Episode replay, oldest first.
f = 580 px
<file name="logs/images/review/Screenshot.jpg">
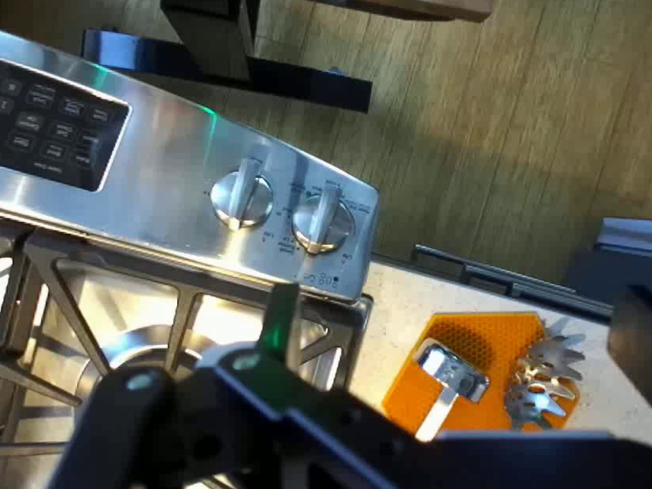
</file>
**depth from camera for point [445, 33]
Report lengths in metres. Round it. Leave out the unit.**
1.4

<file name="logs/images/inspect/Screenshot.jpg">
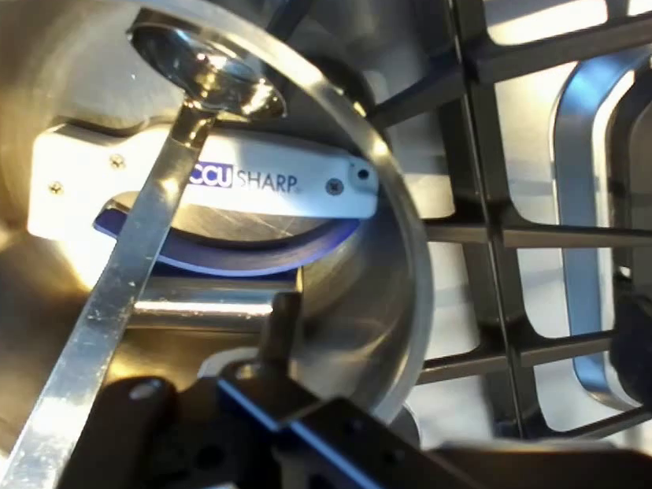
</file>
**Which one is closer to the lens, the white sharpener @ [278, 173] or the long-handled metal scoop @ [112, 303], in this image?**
long-handled metal scoop

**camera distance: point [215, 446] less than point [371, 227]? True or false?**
True

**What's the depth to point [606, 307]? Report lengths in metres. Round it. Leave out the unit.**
0.4

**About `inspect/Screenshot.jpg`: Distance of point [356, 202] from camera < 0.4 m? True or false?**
True

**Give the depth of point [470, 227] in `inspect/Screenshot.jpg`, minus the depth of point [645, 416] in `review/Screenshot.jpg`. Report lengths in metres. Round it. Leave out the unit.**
-0.3

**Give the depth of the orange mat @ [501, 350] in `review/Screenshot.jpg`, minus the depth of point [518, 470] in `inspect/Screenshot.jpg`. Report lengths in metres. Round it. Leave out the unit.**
0.4

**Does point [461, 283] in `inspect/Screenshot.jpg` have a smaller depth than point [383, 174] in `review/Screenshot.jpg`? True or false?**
True

